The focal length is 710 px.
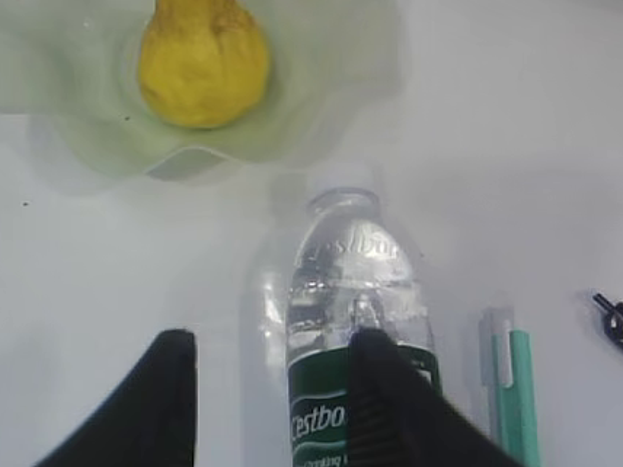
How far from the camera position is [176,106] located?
1.127ft

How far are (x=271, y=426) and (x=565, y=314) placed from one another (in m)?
0.145

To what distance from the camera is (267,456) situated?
307 mm

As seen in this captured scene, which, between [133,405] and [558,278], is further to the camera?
[558,278]

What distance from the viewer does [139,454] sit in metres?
0.081

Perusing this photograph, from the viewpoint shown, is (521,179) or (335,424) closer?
(335,424)

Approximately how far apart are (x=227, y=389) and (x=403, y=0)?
0.257 metres

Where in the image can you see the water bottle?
(322, 389)

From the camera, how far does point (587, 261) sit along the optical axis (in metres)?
0.358

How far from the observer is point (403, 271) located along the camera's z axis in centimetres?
30.3

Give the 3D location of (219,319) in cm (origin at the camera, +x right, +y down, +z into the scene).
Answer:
(-4.3, 4.0, 33.4)

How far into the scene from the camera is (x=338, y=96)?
0.398 metres

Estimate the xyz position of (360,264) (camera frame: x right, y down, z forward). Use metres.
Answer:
(0.020, 0.012, 0.296)

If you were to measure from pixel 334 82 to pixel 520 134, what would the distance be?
106 millimetres

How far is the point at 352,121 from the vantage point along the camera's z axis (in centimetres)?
39.0

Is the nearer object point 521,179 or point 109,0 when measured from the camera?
point 521,179

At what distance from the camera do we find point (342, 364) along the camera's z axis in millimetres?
269

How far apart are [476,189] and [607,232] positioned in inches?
2.54
